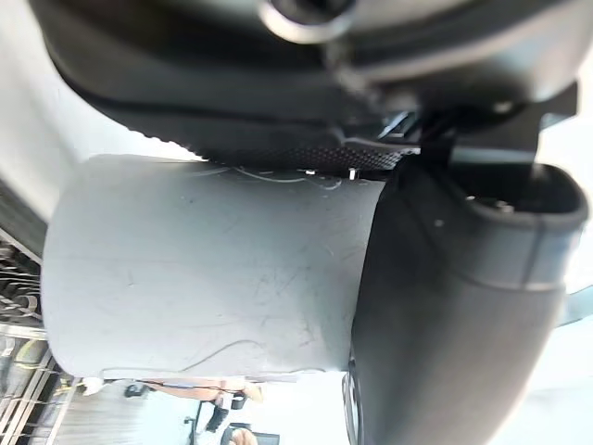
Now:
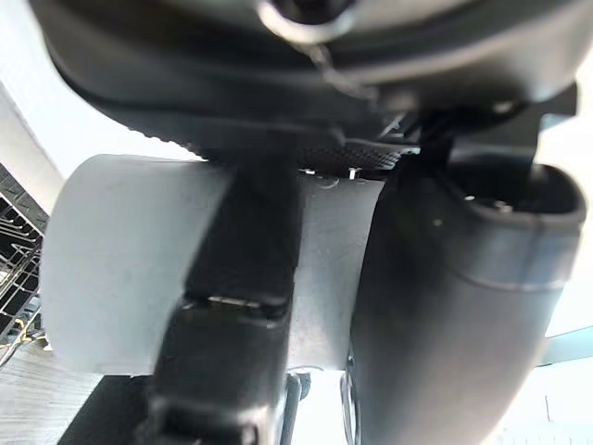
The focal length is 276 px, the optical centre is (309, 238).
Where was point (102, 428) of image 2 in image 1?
out of view
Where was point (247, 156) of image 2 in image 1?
on the gripper
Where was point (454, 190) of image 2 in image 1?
on the gripper
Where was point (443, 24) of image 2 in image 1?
on the gripper
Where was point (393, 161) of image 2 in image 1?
on the gripper
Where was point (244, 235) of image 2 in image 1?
moved
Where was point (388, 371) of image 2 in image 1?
on the gripper
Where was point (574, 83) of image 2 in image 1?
on the gripper
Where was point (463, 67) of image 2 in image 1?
on the gripper
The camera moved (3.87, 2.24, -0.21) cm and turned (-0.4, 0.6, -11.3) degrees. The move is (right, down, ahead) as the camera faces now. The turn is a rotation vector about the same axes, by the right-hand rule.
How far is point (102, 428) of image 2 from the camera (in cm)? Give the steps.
Match in image 1: out of view, so can't triangulate
Depth by eye ≈ 6.1 cm
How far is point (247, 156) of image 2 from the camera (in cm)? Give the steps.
Match in image 1: it moves with the camera, so can't triangulate
Depth by eye ≈ 7.2 cm
